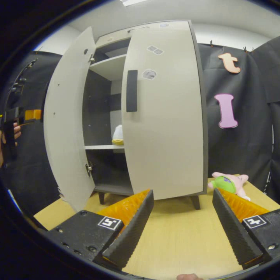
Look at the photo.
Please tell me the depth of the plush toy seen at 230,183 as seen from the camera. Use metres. It's 0.430 metres away.
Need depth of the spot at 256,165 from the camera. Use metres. That's 0.657 metres.
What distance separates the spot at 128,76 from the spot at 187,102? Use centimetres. They're about 21.1 centimetres apart.
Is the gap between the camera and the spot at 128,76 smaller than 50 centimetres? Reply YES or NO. YES.
